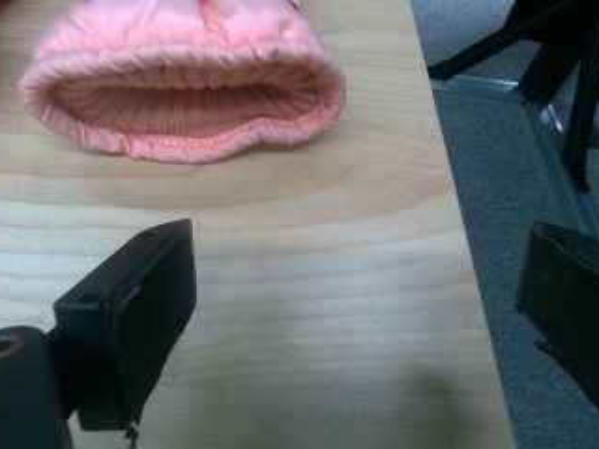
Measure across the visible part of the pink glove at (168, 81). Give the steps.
Physical size ≈ 9.7 cm
Opposite edges: (21, 81), (343, 81)
Apparent size = 343 - 21 = 322 px
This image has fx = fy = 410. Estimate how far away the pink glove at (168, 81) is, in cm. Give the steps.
Distance from the camera = focal length * physical size / apparent size = 410 * 9.7 / 322 = 12.4 cm
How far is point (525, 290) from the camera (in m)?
0.091
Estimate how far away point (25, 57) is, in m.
0.177
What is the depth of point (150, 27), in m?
0.119
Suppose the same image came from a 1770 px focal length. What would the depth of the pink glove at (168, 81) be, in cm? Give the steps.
Distance from the camera = focal length * physical size / apparent size = 1770 * 9.7 / 322 = 53.3 cm
